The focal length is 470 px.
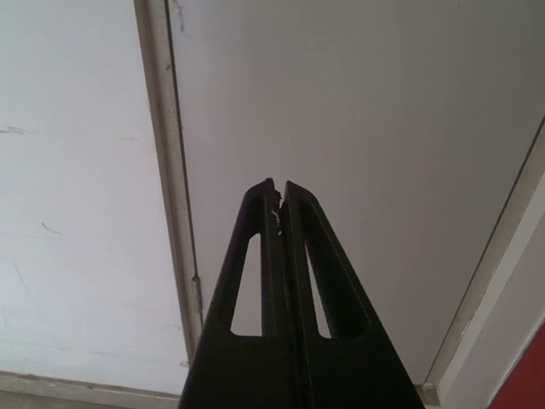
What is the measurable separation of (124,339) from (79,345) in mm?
124

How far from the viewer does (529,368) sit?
0.868 m

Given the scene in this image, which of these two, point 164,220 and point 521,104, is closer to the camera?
point 521,104

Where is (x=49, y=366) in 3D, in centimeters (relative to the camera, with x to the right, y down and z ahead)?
(-55.5, 40.3, 110.9)

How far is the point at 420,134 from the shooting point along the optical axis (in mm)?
684

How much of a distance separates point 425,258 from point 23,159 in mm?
692

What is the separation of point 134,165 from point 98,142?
0.064m

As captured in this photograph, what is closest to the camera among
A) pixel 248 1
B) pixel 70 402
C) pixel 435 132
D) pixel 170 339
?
pixel 248 1

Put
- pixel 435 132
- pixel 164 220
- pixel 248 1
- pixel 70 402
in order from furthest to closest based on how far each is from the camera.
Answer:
pixel 70 402 > pixel 164 220 > pixel 435 132 > pixel 248 1

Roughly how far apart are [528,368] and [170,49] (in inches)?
32.26

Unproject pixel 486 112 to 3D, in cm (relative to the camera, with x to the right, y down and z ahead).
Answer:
(28.8, -12.5, 65.7)

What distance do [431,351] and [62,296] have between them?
0.774 m

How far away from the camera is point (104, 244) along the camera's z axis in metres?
0.825

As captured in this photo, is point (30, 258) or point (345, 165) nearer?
point (345, 165)

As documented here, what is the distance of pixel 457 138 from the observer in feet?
2.244

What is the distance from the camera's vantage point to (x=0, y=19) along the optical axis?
58.7 cm

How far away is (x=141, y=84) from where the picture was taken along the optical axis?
632mm

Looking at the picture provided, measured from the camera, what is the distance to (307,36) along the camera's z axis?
0.612 metres

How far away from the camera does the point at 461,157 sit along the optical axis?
703 mm

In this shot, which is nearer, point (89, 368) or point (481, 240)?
point (481, 240)

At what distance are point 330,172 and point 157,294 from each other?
16.65 inches

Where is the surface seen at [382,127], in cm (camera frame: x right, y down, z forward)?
(15.5, -10.9, 68.3)

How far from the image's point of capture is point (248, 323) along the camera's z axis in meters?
0.930
